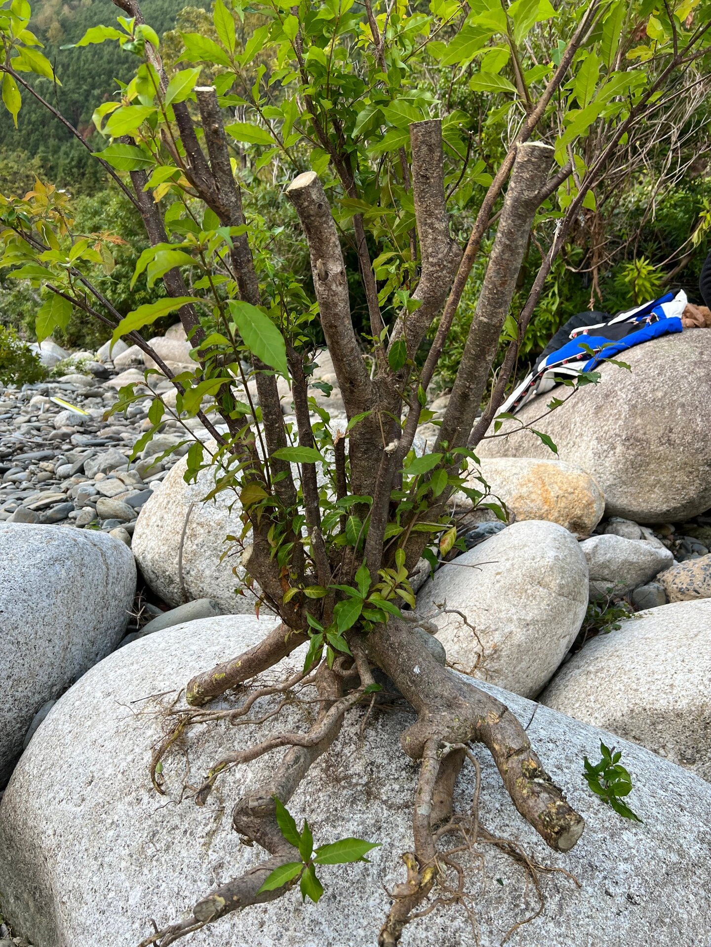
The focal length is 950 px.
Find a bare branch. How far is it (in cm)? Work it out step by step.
Location: (497, 290)
Edges: (451, 443), (536, 142)
Apparent size = √((536 − 451)² + (443 − 142)²) = 313 px
Physical size ≈ 30.8 cm
Distance = focal length × physical size / apparent size = 950 × 30.8 / 313 = 93.5 cm
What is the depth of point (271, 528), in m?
1.078
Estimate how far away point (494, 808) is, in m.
1.068
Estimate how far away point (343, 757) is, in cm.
113.0
